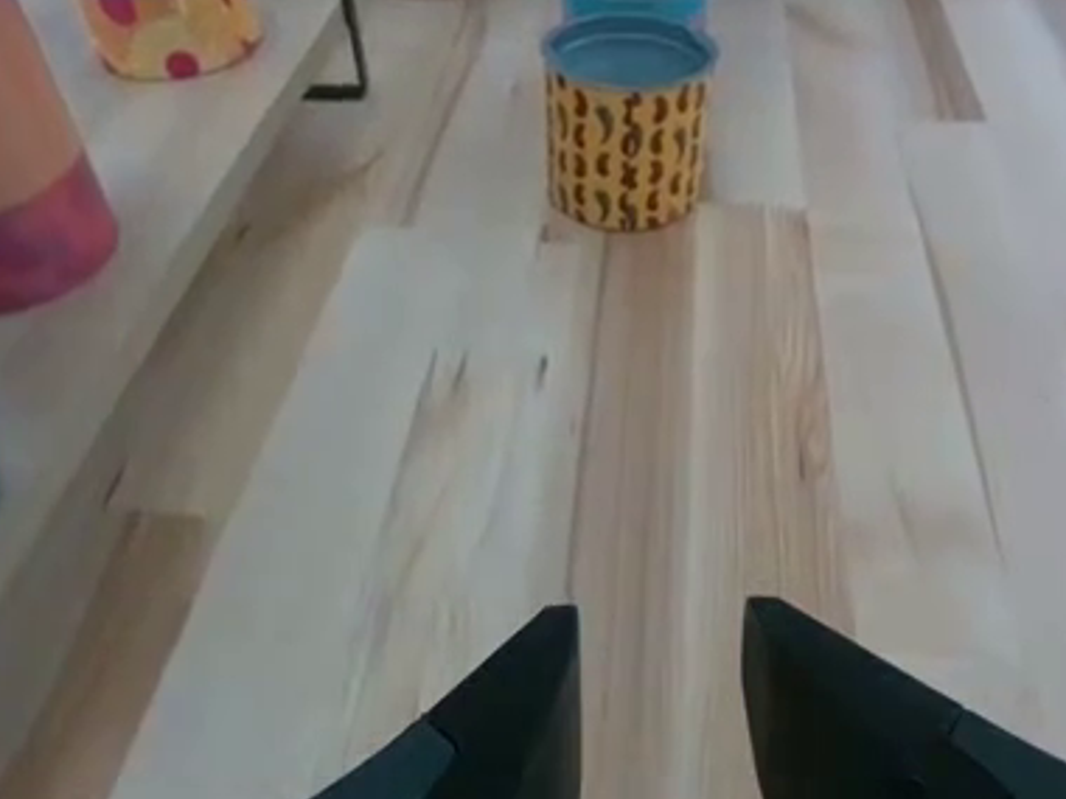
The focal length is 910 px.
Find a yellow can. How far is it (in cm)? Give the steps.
Position in the image: (632, 63)
Edge pixels: (548, 123), (702, 123)
Apparent size = 702 − 548 = 154 px
True size ≈ 5.6 cm
Depth = focal length × true size / apparent size = 910 × 5.6 / 154 = 33.1 cm
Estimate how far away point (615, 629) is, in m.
0.237
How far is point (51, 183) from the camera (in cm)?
24.4
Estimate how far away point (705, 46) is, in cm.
32.7
